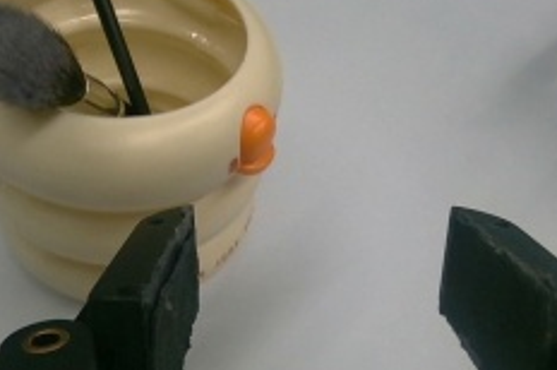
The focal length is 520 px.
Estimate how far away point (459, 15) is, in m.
0.377
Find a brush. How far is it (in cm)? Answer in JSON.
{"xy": [6, 51], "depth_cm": 10.5}
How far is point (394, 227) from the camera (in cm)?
25.8
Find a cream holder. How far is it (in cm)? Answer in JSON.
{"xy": [80, 171], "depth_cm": 13.5}
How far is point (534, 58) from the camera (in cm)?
36.3
